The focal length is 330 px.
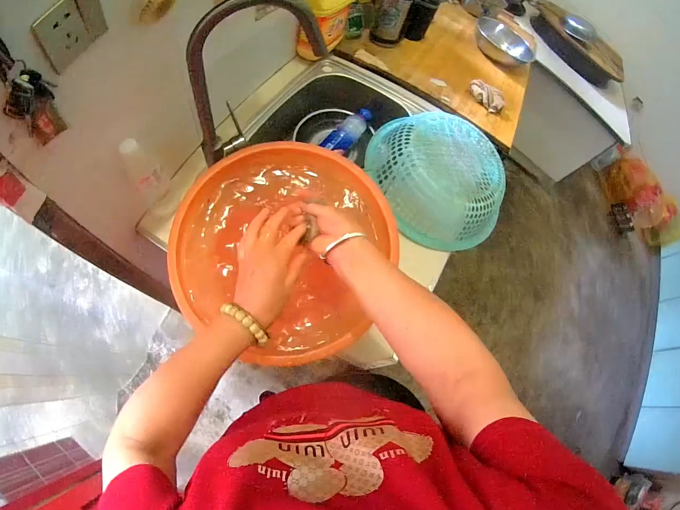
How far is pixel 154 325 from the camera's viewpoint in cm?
115.1

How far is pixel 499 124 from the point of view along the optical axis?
2.686 ft

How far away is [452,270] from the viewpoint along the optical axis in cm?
150.4

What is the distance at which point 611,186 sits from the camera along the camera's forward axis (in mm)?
1794

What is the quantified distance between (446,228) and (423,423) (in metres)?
0.459

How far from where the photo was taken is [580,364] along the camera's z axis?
1.394m

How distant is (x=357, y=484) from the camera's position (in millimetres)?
207

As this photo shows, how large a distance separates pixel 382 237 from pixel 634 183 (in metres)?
2.546

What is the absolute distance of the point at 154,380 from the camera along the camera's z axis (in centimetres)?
29.8

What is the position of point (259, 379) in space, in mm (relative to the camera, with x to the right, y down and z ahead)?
(-317, 472, 1182)

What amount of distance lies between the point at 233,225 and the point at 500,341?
1.360 m

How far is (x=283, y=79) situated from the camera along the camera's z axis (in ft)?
2.474

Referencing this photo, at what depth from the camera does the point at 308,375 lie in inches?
47.77

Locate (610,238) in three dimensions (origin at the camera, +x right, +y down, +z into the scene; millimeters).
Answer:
(1848, -173, 1722)

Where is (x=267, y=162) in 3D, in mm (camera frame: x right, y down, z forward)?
(-129, -166, 566)
